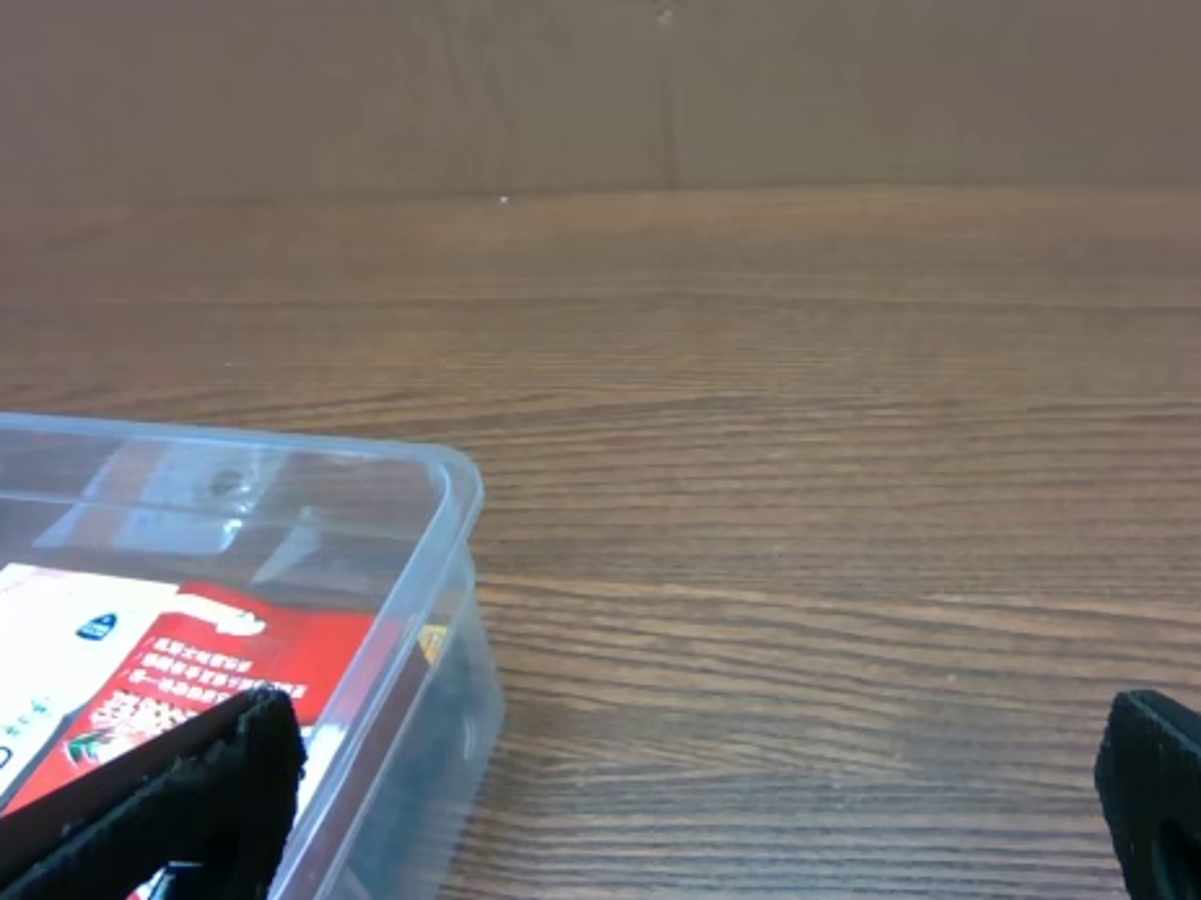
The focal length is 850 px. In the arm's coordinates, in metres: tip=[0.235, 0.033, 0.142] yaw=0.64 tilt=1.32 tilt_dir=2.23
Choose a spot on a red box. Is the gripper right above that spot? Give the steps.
Red box: at (151, 680)
Where the gripper would land: below the picture
Gap right in the picture ≈ -0.162 m
Gap up in the picture ≈ 0.088 m
Picture right, in the arm's axes = (cos(yaw), sin(yaw)) = (cos(0.64), sin(0.64)) = (0.802, 0.597)
Picture up, in the arm's axes = (-sin(yaw), cos(yaw)) = (-0.597, 0.802)
Move = gap right × picture right + gap up × picture up = -0.162 × (0.802, 0.597) + 0.088 × (-0.597, 0.802) = (-0.182, -0.026) m
New position = tip + move = (0.235, 0.033) + (-0.182, -0.026) = (0.053, 0.007) m
Distance to move = √((-0.182)² + (-0.026)²) = 0.184 m
Lined up (within 0.02 m)? 0.184 ≥ 0.02, so no
